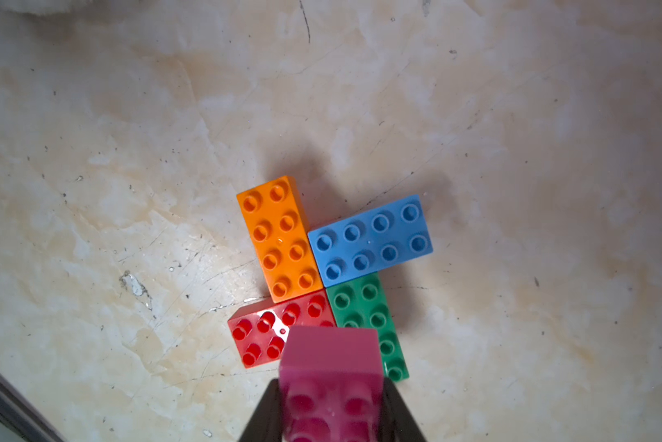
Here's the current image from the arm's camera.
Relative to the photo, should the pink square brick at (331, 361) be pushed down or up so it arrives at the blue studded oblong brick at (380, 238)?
up
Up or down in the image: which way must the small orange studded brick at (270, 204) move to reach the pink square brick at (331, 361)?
down
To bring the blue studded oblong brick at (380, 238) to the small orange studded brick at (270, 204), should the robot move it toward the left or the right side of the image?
left
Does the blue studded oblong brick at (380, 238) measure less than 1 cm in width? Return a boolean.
false
